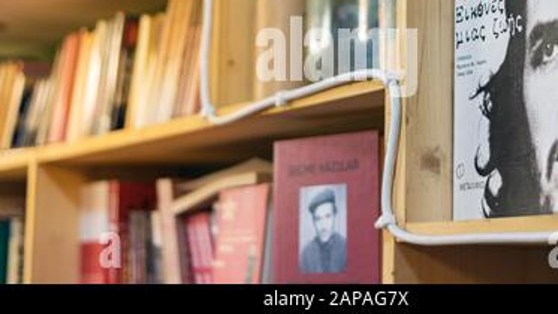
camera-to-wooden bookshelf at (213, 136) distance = 7.8 ft
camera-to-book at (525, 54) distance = 5.8 ft
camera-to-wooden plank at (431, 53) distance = 6.1 ft
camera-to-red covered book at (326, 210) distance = 7.1 ft
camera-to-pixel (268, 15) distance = 7.6 ft
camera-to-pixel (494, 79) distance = 6.0 ft
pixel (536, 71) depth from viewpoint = 5.8 ft
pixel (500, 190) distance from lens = 5.9 ft
